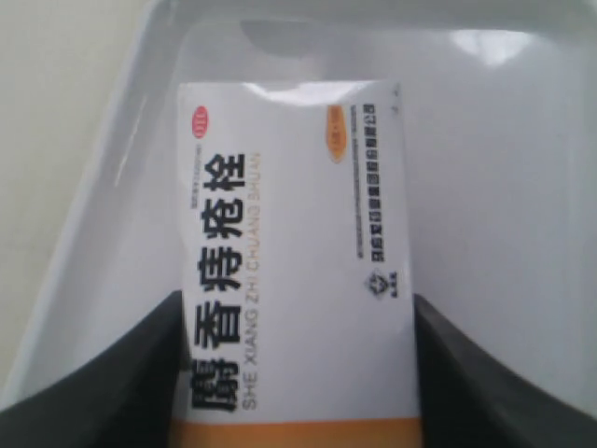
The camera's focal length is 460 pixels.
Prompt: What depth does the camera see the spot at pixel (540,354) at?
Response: 14.7 cm from the camera.

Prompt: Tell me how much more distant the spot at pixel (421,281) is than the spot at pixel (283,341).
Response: My estimate is 6.9 cm.

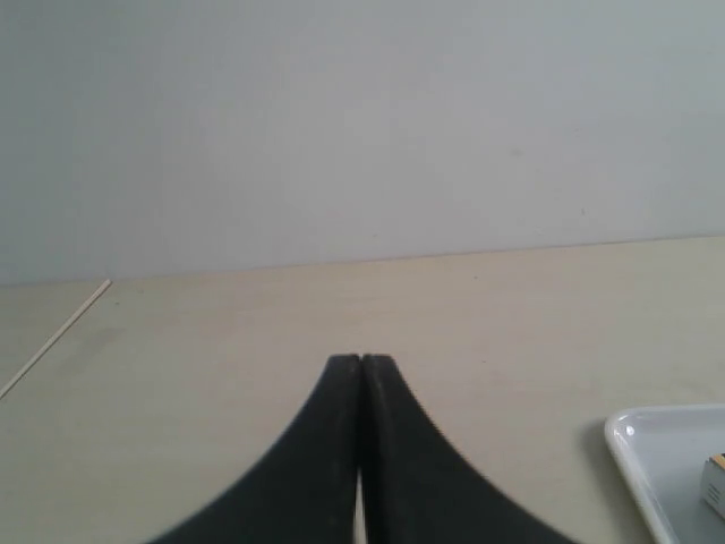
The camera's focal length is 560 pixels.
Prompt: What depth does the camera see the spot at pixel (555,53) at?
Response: 58.3 cm from the camera.

